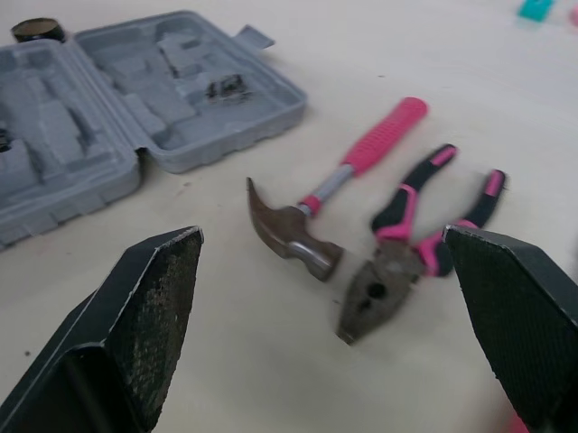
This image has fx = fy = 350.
The distance from the camera to pixel (x=477, y=312) comes out to 84 mm.
In this image, the depth of pixel (x=219, y=135) is roughly 229 mm.
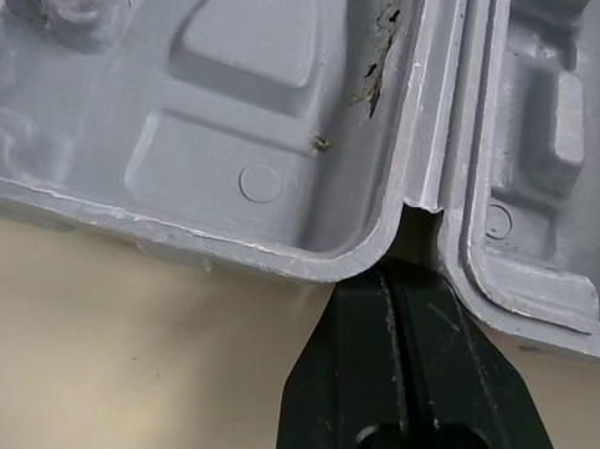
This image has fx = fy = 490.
The distance from the camera to pixel (x=60, y=397) comes out to 92 mm.
In this image, the depth of pixel (x=394, y=133) is roughly 82 mm.
